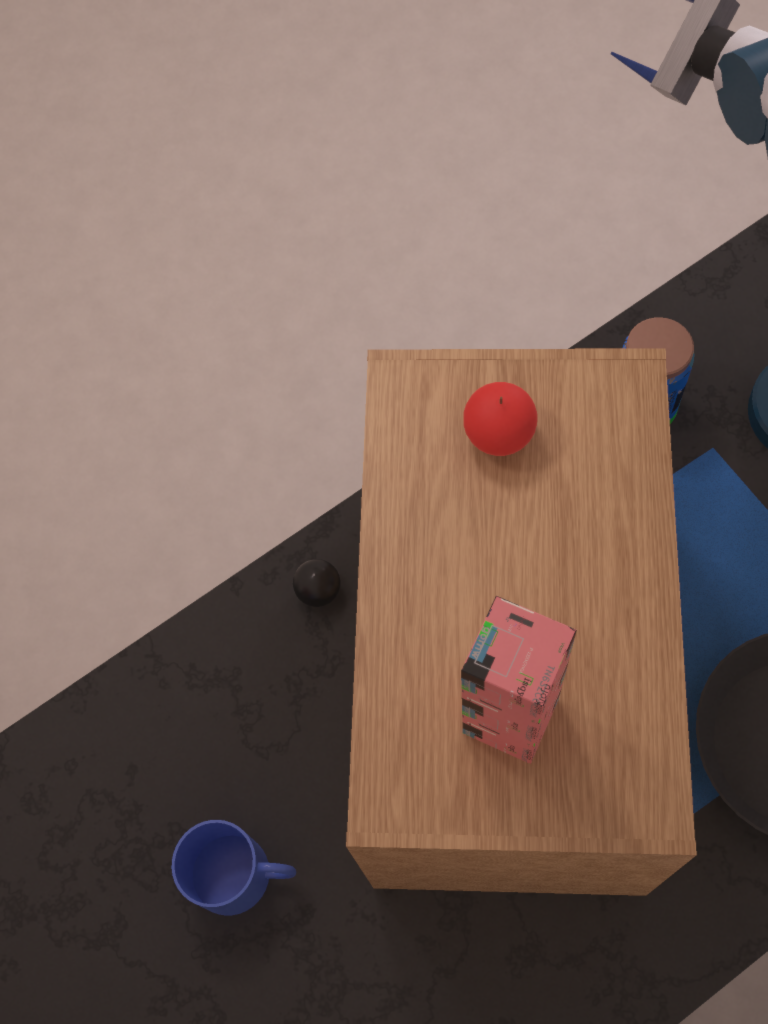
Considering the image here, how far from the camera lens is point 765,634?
141.5 cm

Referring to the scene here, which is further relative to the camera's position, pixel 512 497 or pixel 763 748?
pixel 763 748

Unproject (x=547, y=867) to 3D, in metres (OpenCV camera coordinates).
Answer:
(0.151, 0.329, 1.163)

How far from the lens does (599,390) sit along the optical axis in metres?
1.23

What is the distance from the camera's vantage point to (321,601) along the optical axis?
147.3 cm

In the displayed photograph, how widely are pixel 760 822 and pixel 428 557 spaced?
500 mm

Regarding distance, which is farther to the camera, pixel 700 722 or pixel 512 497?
pixel 700 722

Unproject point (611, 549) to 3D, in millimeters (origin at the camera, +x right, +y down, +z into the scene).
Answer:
(211, 35, 1164)

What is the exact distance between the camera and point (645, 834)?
3.490ft

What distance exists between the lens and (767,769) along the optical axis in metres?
1.40

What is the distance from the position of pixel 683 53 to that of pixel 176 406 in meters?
1.37

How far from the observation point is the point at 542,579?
1157 mm

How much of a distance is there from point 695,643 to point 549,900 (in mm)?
340

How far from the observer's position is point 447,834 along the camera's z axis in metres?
1.07

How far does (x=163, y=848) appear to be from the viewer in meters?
1.41

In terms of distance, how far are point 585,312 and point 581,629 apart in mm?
1575

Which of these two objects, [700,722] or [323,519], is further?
[323,519]
